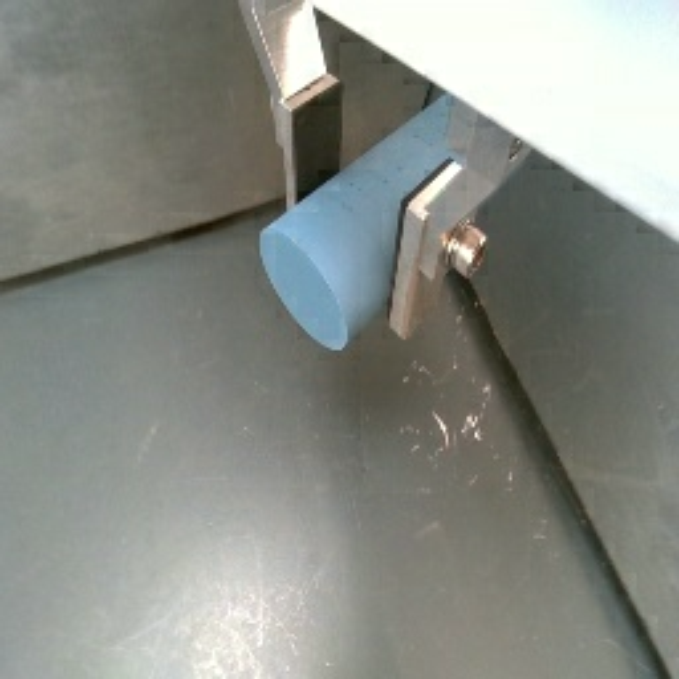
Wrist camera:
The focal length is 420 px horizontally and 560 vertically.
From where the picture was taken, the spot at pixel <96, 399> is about 8.1 inches away.
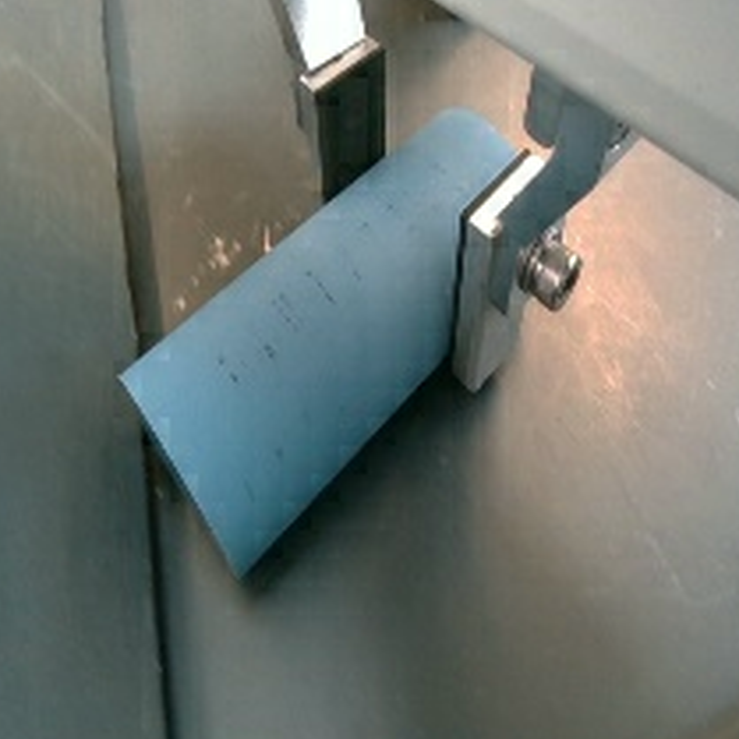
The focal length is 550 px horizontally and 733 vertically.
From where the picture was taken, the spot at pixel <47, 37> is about 7.3 inches away.
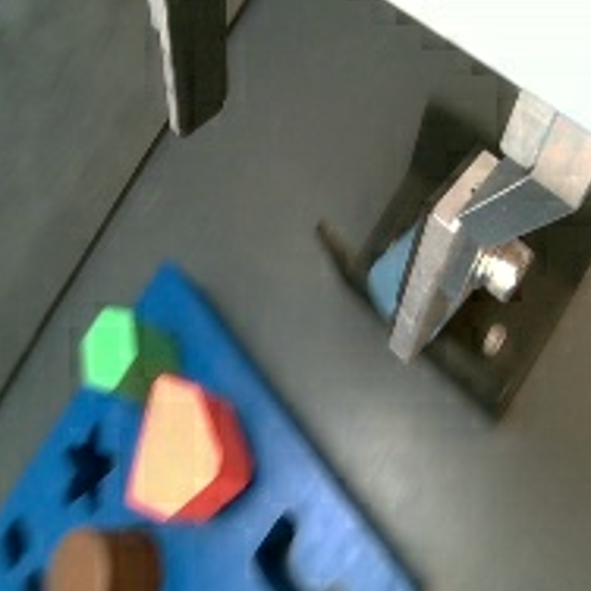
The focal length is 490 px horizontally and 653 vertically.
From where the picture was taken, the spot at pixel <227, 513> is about 11.4 inches away.
